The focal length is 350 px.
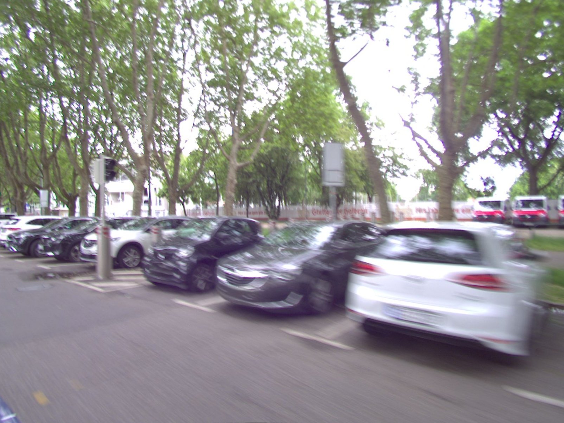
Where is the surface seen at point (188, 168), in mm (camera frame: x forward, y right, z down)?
(54827, -14804, -6687)

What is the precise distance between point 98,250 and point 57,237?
8.41ft

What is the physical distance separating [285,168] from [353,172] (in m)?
11.0

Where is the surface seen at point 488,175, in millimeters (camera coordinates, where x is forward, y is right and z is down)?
(38078, 21450, -3638)

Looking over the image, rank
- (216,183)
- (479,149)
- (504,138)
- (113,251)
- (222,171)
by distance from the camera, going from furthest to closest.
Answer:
(222,171), (216,183), (504,138), (479,149), (113,251)

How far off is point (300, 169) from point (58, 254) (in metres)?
47.7

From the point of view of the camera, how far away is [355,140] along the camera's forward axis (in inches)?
1788

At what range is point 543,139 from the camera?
37.2m

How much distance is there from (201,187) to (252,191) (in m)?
8.13

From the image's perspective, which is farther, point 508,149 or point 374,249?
point 508,149

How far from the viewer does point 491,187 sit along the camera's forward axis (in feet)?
127

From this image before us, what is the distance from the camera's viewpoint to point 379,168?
9927 mm

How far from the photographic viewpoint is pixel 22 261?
377 inches

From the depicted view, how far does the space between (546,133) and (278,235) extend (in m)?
35.3

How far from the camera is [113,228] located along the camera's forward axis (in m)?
8.87

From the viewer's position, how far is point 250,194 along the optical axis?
5231 centimetres

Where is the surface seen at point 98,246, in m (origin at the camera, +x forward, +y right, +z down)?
(9.71, -5.23, 0.96)

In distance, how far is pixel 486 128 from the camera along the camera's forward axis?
29721 millimetres

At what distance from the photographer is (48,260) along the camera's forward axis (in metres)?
9.79

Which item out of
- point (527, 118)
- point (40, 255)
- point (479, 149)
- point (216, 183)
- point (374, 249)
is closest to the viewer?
point (374, 249)

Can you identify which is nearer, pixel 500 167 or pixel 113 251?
pixel 113 251

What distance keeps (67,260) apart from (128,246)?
68.4 inches

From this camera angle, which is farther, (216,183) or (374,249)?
(216,183)
